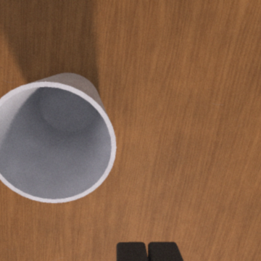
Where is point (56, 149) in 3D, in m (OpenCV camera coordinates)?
(-0.064, 0.017, 0.258)

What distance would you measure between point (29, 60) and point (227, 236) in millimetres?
287

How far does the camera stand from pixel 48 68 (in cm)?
27.0

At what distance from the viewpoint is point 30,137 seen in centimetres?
24.7

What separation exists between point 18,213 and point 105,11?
0.747ft

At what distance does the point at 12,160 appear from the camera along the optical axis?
0.697 ft

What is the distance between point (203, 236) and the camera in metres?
0.350

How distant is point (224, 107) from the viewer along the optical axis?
0.295m

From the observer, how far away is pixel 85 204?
1.065ft

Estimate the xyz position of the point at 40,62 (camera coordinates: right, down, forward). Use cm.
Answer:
(-8.1, -6.2, 26.7)

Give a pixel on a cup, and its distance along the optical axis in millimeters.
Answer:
(50, 139), 268 millimeters

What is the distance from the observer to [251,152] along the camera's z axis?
0.314m

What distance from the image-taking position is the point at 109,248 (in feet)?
1.142
